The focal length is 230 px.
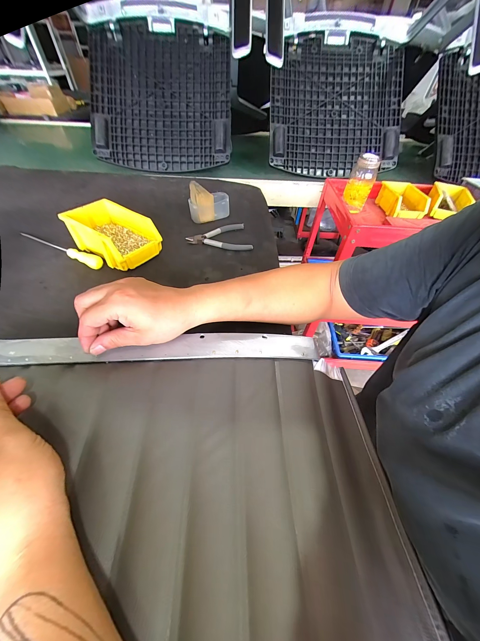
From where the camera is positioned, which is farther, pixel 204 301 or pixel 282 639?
pixel 204 301

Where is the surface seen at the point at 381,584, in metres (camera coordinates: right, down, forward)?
(0.119, 0.222, 0.193)

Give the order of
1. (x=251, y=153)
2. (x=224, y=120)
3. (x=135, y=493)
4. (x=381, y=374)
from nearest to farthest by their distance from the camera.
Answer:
(x=135, y=493) → (x=381, y=374) → (x=224, y=120) → (x=251, y=153)

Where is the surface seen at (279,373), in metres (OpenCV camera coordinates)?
(0.049, 0.066, 0.284)

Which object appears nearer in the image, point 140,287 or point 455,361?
point 455,361

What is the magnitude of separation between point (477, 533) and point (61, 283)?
582 mm

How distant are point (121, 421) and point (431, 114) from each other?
1.966 meters

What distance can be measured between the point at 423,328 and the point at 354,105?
3.668 feet

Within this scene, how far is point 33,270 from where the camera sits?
41.4cm

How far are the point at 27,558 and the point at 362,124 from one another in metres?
1.353

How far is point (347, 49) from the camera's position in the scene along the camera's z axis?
0.928 meters

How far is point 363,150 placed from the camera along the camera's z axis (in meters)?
0.926

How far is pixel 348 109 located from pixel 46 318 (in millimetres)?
1252

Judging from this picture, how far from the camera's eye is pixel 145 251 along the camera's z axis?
43.4 cm

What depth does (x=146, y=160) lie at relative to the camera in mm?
887

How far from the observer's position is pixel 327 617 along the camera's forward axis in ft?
0.537

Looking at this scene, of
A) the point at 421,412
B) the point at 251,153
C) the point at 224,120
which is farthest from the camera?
the point at 251,153

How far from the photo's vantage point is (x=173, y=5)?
31.93 inches

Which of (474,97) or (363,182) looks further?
(474,97)

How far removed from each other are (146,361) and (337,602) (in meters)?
0.270

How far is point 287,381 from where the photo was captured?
0.918 ft

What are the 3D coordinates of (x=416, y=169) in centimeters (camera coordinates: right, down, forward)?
(96.3, -82.6, 125.0)

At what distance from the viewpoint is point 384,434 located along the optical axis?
0.891 feet
